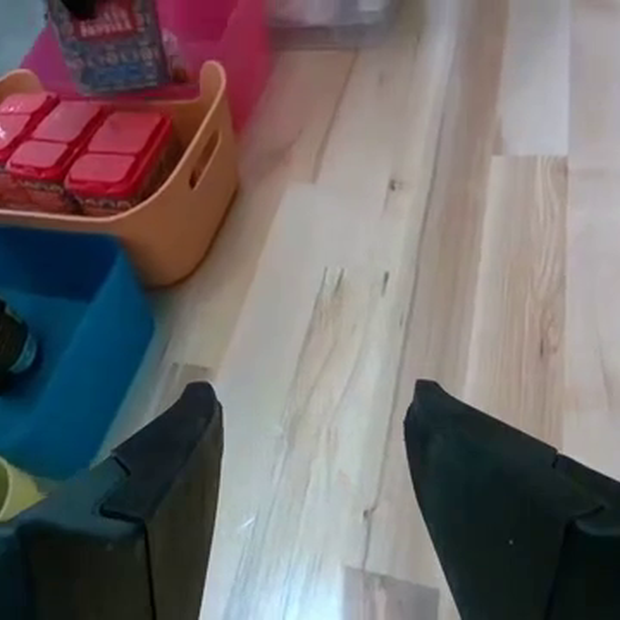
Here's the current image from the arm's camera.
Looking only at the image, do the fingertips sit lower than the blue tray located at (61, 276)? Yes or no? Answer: yes
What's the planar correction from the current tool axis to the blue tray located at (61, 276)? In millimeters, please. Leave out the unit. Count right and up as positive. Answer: -140, -44
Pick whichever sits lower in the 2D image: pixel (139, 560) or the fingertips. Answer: pixel (139, 560)
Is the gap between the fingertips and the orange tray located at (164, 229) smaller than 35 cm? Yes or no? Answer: yes
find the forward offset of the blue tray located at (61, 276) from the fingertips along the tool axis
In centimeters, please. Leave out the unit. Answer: 25.2
